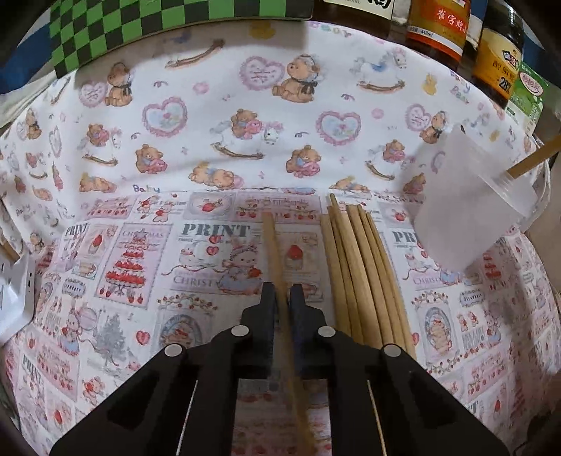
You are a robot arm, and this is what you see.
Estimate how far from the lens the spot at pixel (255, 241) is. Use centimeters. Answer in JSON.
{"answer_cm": 15.6}
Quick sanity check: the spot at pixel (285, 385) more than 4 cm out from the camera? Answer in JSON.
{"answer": true}
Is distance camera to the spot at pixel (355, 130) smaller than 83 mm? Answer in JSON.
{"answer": false}
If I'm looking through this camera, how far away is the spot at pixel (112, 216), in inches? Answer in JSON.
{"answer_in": 6.4}
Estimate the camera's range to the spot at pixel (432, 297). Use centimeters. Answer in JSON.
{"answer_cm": 13.1}
